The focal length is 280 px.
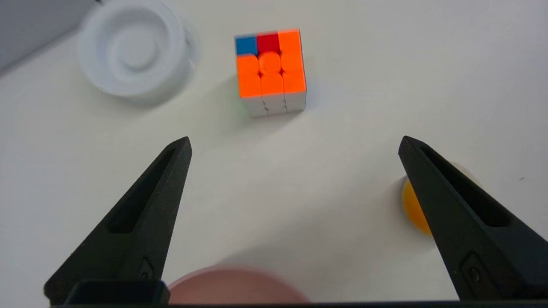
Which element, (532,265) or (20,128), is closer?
(532,265)

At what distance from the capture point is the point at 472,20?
28.4 centimetres

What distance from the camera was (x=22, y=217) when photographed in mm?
282

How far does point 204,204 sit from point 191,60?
15.2 centimetres

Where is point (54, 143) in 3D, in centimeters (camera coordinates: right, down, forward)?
(-24.0, -1.5, 29.3)

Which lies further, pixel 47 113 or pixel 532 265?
pixel 47 113

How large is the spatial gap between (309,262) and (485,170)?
0.19 m

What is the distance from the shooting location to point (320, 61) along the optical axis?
0.945 feet

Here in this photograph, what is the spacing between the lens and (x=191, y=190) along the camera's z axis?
0.28 meters

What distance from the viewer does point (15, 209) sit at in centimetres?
28.4

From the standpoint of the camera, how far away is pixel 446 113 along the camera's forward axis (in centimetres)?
27.2

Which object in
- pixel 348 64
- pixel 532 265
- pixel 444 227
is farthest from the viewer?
pixel 348 64

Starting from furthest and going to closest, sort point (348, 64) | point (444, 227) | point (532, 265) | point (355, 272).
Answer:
point (348, 64) > point (355, 272) > point (444, 227) > point (532, 265)

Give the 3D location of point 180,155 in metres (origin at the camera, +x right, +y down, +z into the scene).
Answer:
(-0.038, -0.001, 0.107)

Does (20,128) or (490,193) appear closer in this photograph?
(490,193)

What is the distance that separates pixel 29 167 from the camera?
0.29 metres

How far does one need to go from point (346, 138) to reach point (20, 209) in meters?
0.34

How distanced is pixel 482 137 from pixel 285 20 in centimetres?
23.1

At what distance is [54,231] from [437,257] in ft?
1.23

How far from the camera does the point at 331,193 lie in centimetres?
26.7

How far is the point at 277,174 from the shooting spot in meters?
0.27

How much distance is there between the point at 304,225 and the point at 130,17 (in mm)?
272

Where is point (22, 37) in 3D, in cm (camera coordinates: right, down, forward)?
(-26.9, -12.7, 29.0)
